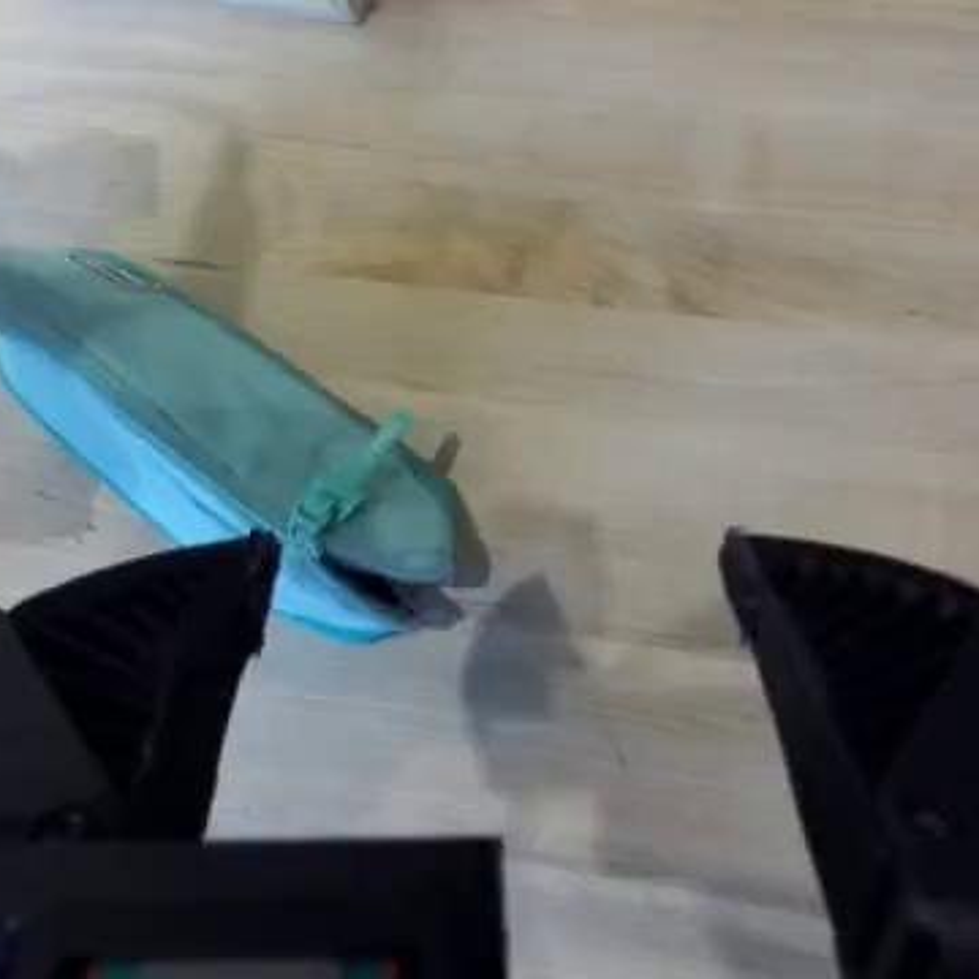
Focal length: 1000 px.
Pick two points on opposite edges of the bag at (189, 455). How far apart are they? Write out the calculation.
Real size ~ 8.4 cm
Edge pixels: (153, 522), (253, 338)
Apparent size = sqrt((253 - 153)**2 + (522 - 338)**2) = 209 px
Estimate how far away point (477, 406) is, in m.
0.422
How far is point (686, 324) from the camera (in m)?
0.416
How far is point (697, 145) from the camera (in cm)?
42.9
